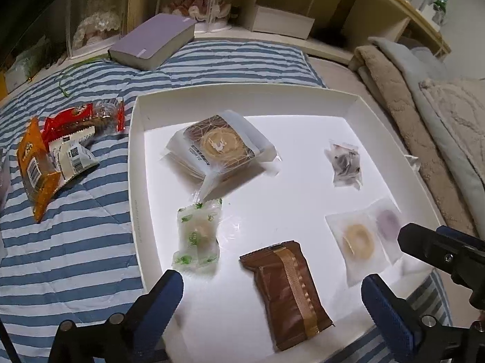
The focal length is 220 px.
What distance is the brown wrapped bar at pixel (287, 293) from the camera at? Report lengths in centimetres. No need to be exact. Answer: 16 cm.
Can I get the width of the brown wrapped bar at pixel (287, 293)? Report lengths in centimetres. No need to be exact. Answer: 4 cm.
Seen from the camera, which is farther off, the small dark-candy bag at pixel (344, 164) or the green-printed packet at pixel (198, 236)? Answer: The small dark-candy bag.
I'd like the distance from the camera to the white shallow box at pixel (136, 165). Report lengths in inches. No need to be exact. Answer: 6 in.
